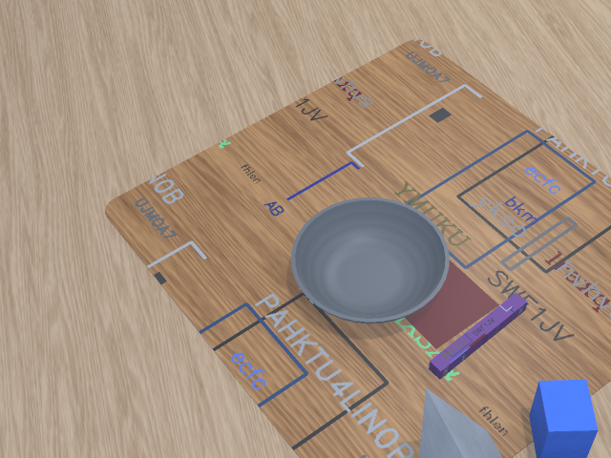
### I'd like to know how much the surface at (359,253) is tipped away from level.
approximately 0 degrees

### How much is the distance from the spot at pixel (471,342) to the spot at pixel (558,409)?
approximately 94 millimetres

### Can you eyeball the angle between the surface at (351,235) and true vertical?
approximately 55 degrees

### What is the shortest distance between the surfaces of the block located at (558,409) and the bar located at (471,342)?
approximately 60 millimetres

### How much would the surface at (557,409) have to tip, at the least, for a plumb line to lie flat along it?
approximately 90 degrees

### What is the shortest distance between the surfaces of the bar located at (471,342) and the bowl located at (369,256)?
approximately 33 millimetres

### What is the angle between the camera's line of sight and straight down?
approximately 40 degrees

